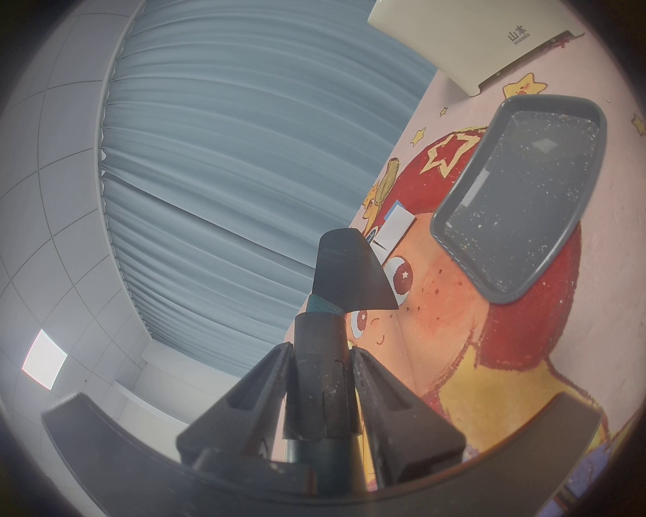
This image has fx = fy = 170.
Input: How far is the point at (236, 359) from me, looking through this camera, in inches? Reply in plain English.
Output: The point at (236, 359) sits 84.2 inches from the camera.
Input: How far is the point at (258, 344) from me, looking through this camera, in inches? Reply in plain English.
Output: The point at (258, 344) sits 71.1 inches from the camera.
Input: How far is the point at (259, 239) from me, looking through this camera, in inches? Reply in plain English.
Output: The point at (259, 239) sits 40.7 inches from the camera.
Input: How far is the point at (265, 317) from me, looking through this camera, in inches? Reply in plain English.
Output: The point at (265, 317) sits 59.9 inches from the camera.
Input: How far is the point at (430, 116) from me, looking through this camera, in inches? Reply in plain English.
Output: The point at (430, 116) sits 8.9 inches from the camera.
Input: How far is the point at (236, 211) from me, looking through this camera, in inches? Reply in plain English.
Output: The point at (236, 211) sits 39.5 inches from the camera.
